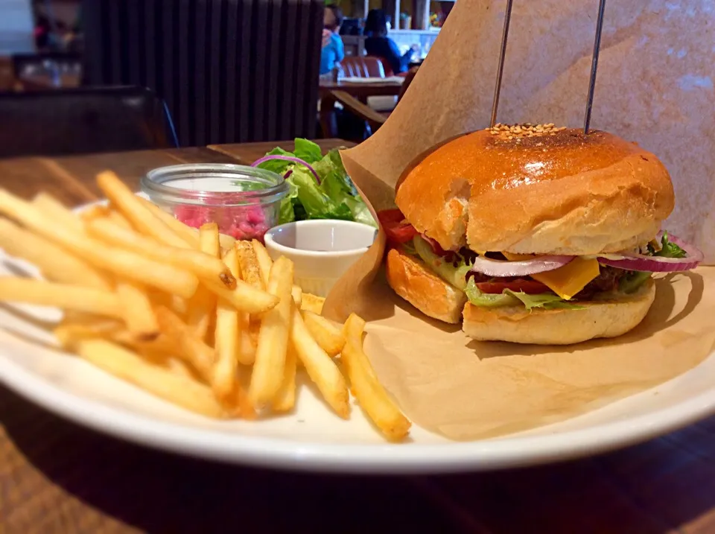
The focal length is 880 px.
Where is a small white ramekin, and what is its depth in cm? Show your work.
Position in the image: (319, 249)
Edge pixels: (269, 253), (372, 243)
Apparent size = sqrt((372 - 269)^2 + (253 - 243)^2) = 103 px
Real size ≈ 5.4 cm
Distance = focal length * real size / apparent size = 880 * 5.4 / 103 = 46.1 cm
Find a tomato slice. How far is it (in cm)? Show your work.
Position in the image: (513, 287)
Edge pixels: (477, 286), (548, 287)
Apparent size = sqrt((548 - 477)^2 + (287 - 286)^2) = 71 px
Real size ≈ 3.2 cm
Distance = focal length * real size / apparent size = 880 * 3.2 / 71 = 39.7 cm
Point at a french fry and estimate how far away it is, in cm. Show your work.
Position in the image: (150, 377)
Edge pixels: (77, 342), (226, 414)
Apparent size = sqrt((226 - 77)^2 + (414 - 342)^2) = 165 px
Real size ≈ 5.7 cm
Distance = focal length * real size / apparent size = 880 * 5.7 / 165 = 30.4 cm
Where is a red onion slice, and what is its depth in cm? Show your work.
Position in the image: (655, 260)
Edge pixels: (599, 262), (703, 256)
Apparent size = sqrt((703 - 599)^2 + (262 - 256)^2) = 104 px
Real size ≈ 4.7 cm
Distance = focal length * real size / apparent size = 880 * 4.7 / 104 = 39.8 cm
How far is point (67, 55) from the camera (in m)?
0.27
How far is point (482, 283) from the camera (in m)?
0.39
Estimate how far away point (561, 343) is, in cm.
39.0
